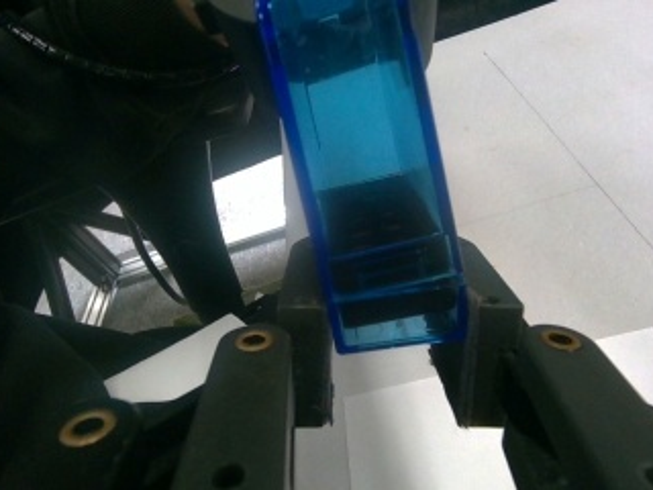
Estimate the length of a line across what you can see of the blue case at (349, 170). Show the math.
True size ≈ 2.6 cm
Edges: (298, 181), (440, 153)
Size in pixels = √((440 - 298)² + (181 - 153)²) = 145 px
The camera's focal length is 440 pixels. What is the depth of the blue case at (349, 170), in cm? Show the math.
Depth = focal length · true size / size in pixels = 440 · 2.6 / 145 = 7.9 cm
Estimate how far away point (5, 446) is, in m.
0.222
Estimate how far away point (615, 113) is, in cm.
29.6
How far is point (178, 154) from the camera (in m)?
0.359
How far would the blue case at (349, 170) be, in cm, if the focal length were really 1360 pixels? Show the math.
Depth = focal length · true size / size in pixels = 1360 · 2.6 / 145 = 24.4 cm
